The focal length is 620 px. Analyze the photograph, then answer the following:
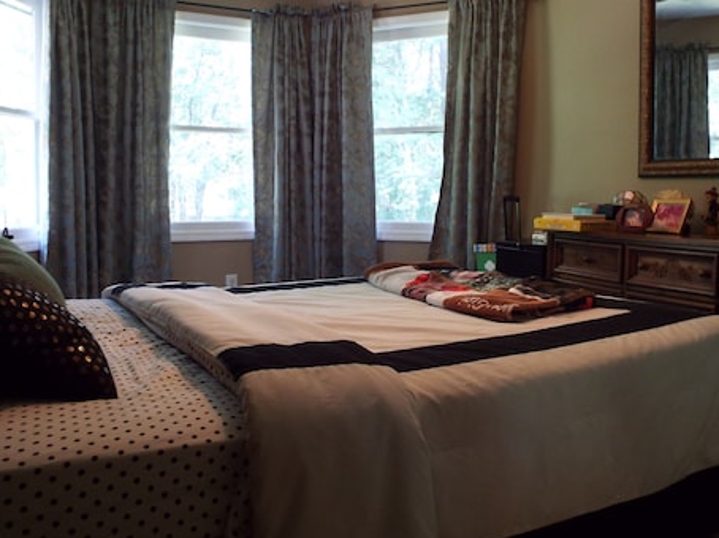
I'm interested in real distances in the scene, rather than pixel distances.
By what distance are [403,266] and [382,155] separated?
2163 mm

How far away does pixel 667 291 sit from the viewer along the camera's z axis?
9.64ft

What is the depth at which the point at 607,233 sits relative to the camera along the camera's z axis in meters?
3.25

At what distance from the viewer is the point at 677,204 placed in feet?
10.4

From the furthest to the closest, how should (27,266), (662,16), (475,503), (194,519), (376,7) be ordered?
1. (376,7)
2. (662,16)
3. (27,266)
4. (475,503)
5. (194,519)

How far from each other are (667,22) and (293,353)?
311 centimetres

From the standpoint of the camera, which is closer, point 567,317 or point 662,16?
point 567,317

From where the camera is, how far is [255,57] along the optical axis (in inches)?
177

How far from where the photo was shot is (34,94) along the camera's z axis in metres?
3.78

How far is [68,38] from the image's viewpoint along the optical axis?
3777 millimetres

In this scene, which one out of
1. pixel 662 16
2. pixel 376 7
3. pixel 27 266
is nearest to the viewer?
pixel 27 266

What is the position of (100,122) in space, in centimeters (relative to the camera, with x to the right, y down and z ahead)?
(-174, -99, 406)

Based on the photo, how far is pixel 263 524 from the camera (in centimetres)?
105

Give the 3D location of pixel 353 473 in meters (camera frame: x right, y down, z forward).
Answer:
(-0.01, 0.36, 1.12)

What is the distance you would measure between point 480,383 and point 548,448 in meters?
0.22

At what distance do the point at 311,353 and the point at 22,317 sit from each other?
0.57m

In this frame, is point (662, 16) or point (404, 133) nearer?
point (662, 16)

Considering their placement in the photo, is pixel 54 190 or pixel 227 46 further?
pixel 227 46

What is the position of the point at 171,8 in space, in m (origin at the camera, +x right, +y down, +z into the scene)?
(-1.32, -1.83, 4.21)

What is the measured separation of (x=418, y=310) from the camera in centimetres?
212

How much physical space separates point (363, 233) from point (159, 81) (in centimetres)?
181

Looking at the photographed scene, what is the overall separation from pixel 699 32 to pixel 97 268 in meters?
3.84

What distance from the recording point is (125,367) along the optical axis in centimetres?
147
